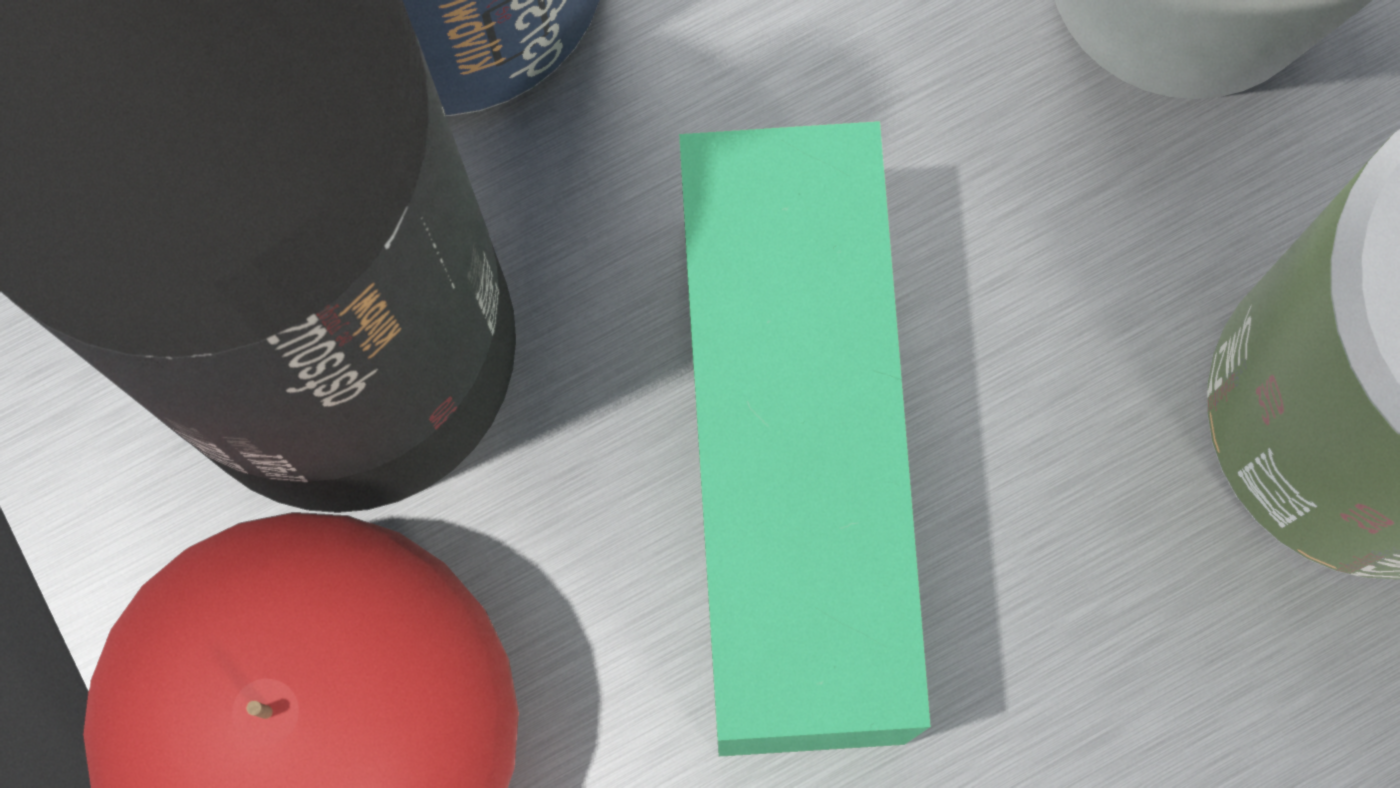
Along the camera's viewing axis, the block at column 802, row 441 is 16.8 inches out.
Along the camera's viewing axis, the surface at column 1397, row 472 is 15.5 inches out.
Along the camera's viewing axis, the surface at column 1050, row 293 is 19.5 inches out.
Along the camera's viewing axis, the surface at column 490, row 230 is 19.6 inches out.
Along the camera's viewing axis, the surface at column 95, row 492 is 19.2 inches out.
